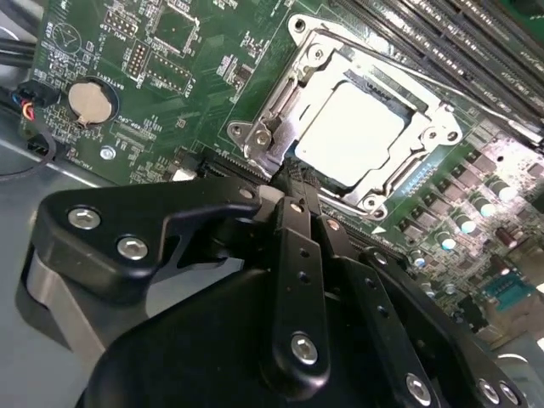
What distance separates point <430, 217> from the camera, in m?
It's roughly 0.187 m from the lens.
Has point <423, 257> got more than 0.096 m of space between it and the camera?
Yep.
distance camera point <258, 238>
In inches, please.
Roughly 4.4 in.
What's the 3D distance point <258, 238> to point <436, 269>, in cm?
roughly 15.7 cm
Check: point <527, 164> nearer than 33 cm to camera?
Yep.
